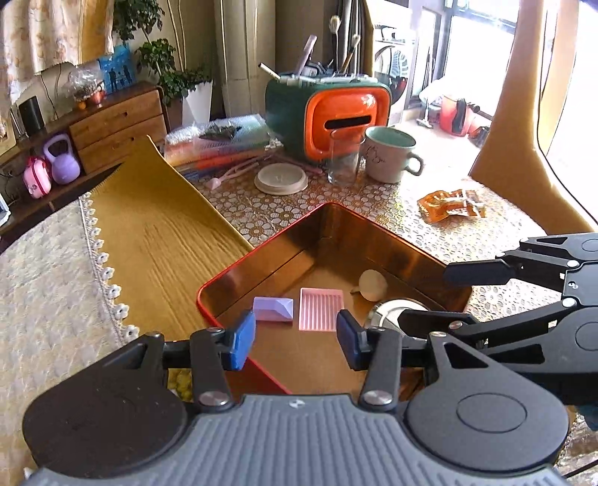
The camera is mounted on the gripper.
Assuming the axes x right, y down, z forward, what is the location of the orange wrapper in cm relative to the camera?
(23.7, -6.7, 37.4)

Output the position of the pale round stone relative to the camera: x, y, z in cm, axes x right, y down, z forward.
(7.5, 3.6, 26.7)

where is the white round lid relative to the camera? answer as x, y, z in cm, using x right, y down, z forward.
(-2.3, -10.9, 42.9)

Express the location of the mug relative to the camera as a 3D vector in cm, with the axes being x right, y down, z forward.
(14.4, -14.4, 39.1)

